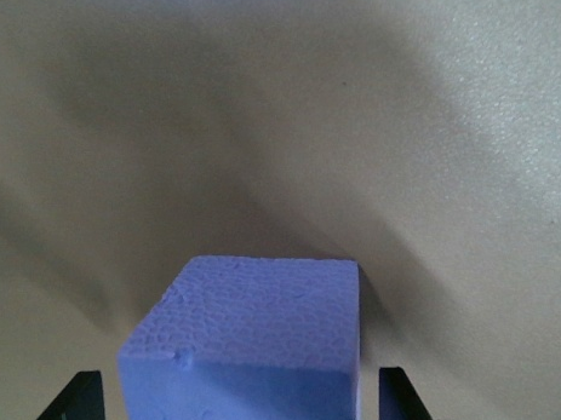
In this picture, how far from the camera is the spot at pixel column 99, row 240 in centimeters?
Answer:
about 17.0 centimetres
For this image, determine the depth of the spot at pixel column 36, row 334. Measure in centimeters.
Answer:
about 18.9 centimetres
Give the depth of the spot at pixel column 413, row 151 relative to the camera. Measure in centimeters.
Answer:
about 14.1 centimetres
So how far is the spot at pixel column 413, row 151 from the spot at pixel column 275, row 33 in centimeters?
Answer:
about 5.4 centimetres
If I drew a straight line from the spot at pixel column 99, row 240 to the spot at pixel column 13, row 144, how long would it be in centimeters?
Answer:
about 4.5 centimetres
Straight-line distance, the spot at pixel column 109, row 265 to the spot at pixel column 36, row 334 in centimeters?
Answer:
about 5.0 centimetres
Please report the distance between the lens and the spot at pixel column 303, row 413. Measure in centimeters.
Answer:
about 10.9 centimetres
